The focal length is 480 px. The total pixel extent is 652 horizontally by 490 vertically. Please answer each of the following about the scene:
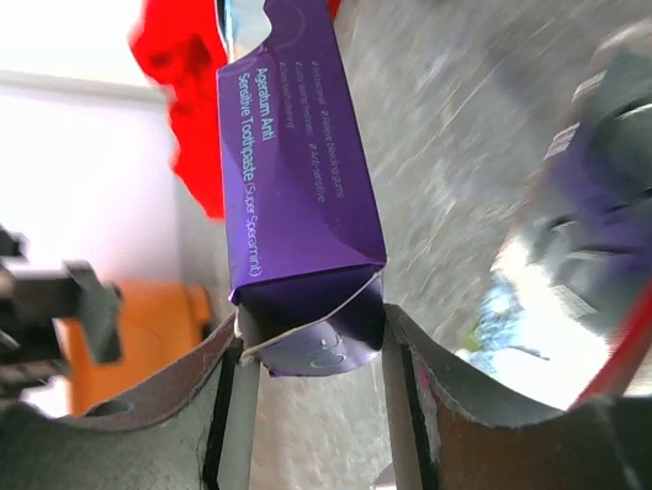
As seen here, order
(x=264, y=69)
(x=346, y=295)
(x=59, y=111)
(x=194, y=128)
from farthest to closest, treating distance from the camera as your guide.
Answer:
(x=59, y=111) → (x=194, y=128) → (x=264, y=69) → (x=346, y=295)

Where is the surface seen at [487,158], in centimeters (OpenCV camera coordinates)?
(7.7, -4.1, 22.8)

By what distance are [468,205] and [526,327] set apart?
0.089m

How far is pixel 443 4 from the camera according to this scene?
9.87 inches

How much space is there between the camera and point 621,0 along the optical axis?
172 mm

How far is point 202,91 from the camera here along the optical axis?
440 millimetres

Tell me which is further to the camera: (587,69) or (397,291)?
(397,291)

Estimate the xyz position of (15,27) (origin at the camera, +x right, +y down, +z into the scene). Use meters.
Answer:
(-0.437, -0.305, 0.674)

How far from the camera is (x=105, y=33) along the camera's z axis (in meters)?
0.707

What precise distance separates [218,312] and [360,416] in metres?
0.330

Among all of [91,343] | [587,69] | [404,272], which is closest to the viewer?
[587,69]

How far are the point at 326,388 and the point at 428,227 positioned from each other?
170 millimetres

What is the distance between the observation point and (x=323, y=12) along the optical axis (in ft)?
0.507

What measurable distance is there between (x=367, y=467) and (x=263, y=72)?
27.5 cm

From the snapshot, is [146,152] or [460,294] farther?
[146,152]

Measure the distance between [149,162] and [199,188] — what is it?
35.3cm

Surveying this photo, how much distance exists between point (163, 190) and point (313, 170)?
2.700ft

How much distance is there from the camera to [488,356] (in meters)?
0.179

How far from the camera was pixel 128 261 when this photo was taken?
837 mm

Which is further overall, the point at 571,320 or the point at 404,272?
the point at 404,272

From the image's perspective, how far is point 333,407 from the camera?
363 millimetres

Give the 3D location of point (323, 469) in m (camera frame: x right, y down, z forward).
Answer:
(-0.002, 0.177, 0.379)

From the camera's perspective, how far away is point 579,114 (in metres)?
0.145
